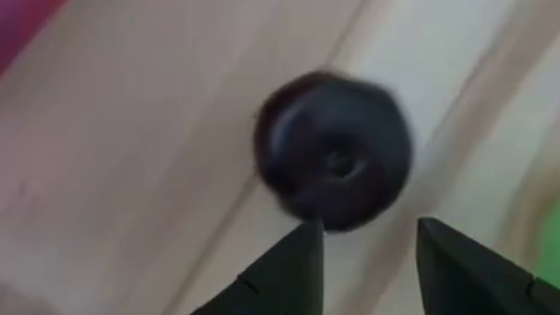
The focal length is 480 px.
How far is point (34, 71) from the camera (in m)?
0.186
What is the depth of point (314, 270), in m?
0.083
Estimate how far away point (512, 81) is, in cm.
20.8
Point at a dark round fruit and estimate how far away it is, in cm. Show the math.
Location: (332, 128)
Edges: (254, 133), (408, 171)
Size in pixels = √((408 − 254)² + (171 − 133)²) = 159 px
Actual size ≈ 5.1 cm
Depth = focal length × actual size / size in pixels = 480 × 5.1 / 159 = 15.4 cm
